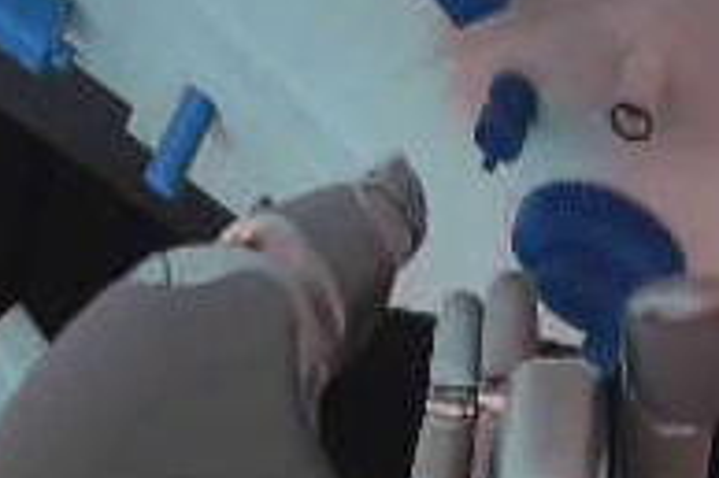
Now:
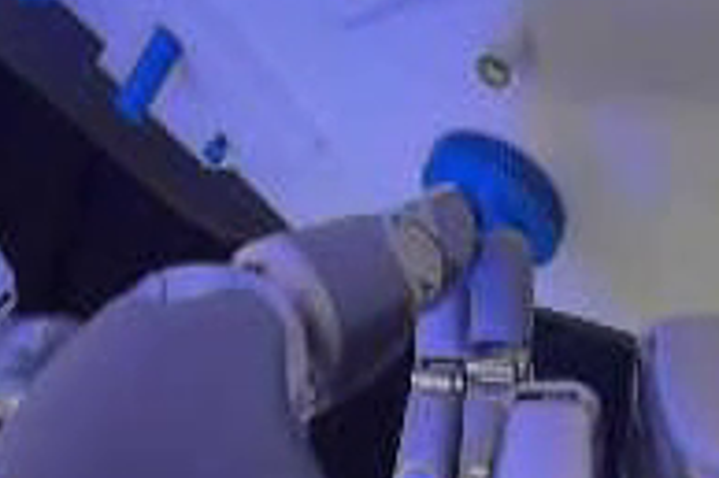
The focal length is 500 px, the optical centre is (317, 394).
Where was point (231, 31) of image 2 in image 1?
[275, 87]
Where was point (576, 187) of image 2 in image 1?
[709, 248]
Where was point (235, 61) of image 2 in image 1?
[281, 120]
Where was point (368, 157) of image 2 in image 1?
[445, 219]
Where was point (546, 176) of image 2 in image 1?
[674, 238]
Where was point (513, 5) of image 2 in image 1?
[659, 35]
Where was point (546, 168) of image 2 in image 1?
[675, 229]
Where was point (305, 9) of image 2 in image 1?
[368, 53]
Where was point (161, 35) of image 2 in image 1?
[191, 96]
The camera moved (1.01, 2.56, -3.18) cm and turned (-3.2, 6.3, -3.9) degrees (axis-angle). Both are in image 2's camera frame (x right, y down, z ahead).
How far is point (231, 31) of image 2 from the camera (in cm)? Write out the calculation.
In image 1: (275, 87)
Lens distortion: too large to triangulate
Estimated depth: about 19.6 cm
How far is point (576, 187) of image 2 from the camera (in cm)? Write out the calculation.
In image 1: (709, 248)
Lens distortion: too large to triangulate
Estimated depth: about 15.6 cm
